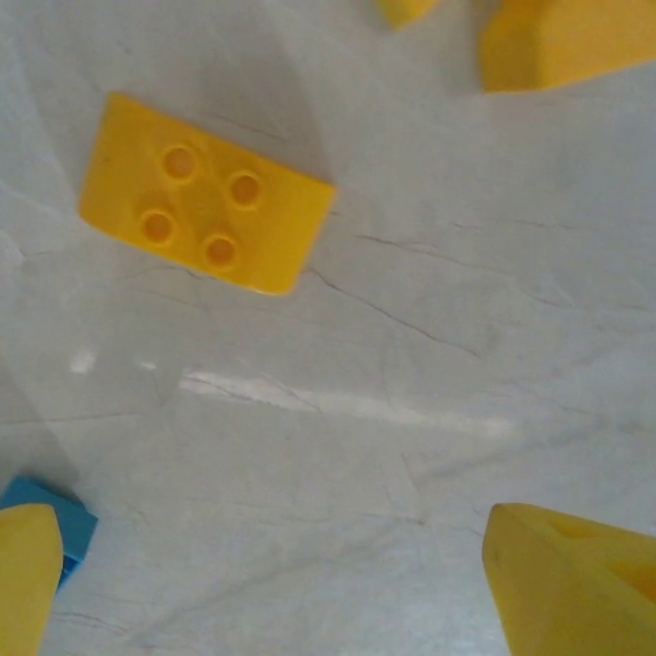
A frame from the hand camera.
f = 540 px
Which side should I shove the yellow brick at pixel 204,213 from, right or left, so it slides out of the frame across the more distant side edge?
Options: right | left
left
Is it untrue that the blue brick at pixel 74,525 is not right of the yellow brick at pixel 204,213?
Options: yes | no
no
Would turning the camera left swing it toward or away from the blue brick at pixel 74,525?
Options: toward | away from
toward
